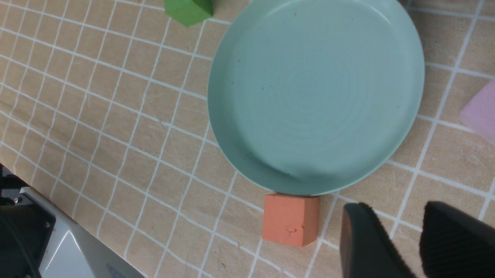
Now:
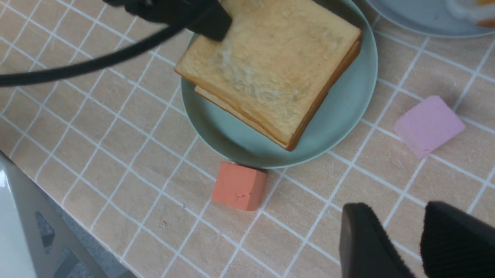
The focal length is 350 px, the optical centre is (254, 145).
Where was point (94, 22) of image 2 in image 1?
[121, 71]
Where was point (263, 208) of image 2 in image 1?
[322, 237]
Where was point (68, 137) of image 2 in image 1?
[118, 190]
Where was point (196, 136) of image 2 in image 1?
[235, 168]
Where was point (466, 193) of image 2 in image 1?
out of view
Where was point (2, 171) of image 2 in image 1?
[68, 231]
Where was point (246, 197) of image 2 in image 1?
[299, 231]
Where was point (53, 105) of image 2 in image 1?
[99, 160]
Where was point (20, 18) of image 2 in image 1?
[58, 83]
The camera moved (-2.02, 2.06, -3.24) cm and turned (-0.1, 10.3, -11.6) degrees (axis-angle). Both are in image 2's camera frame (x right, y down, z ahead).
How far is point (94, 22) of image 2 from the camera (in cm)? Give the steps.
In image 1: (121, 71)
Lens distortion: small
Without the rotation = (121, 71) rotated by (0.1, -10.3, 11.6) degrees = (63, 30)
Shift in x = 63 - 94 = -31 px
Pixels from centre = 63 - 254 = -191 px
Depth = (focal length * move right - pixels from centre * move ahead) / shift = (350 * (-2.02) - (-191) * (-3.24)) / (-31) = (-707 - 618.84) / (-31) = -1325.84 / (-31) = 42.8 cm
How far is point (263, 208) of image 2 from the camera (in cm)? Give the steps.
In image 1: (322, 237)
Lens distortion: small
Without the rotation = (322, 237) rotated by (0.1, -10.3, 11.6) degrees = (239, 240)
Shift in y = 240 - 208 = 32 px
Pixels from centre = 240 - 145 = 95 px
Depth = (focal length * move down - pixels from centre * move ahead) / shift = (350 * 2.06 - 95 * (-3.24)) / 32 = (721 - (-307.8)) / 32 = 1028.8 / 32 = 32.1 cm
